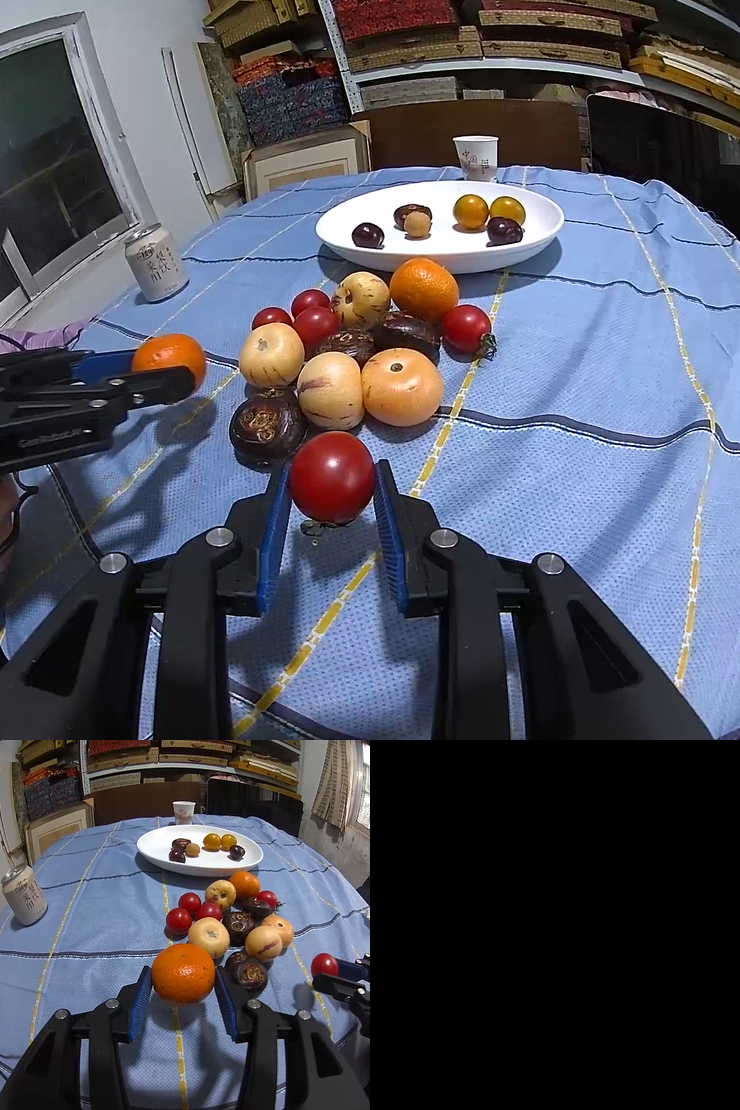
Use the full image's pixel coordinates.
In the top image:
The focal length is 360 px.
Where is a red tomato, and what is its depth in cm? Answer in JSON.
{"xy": [331, 476], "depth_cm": 10.8}
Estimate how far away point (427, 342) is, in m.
0.20
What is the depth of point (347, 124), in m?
1.18
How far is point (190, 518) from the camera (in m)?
0.17
